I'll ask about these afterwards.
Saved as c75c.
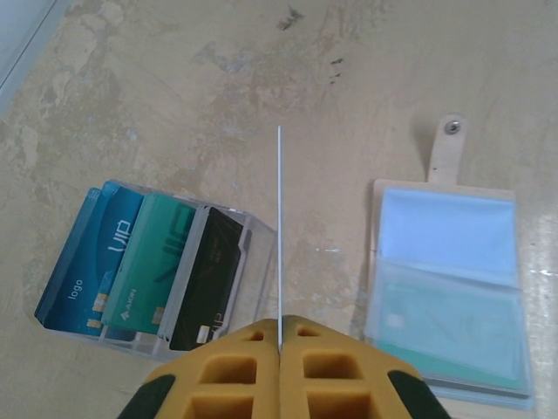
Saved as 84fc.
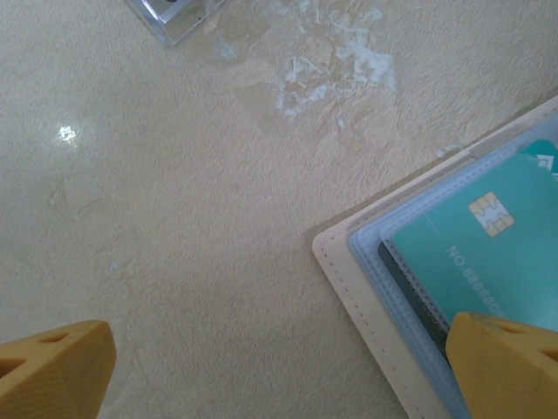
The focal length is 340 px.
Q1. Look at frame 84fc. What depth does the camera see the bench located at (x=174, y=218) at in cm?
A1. I'd say 12.1 cm.

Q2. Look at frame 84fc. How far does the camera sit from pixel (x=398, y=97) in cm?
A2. 11.3 cm.

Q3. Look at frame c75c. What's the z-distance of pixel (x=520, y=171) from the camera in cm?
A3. 26.5 cm.

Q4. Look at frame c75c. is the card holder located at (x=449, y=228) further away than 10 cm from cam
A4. Yep

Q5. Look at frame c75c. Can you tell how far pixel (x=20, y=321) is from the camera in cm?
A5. Close to 27.3 cm.

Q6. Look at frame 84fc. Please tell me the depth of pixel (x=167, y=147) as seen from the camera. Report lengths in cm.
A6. Depth: 12.4 cm.

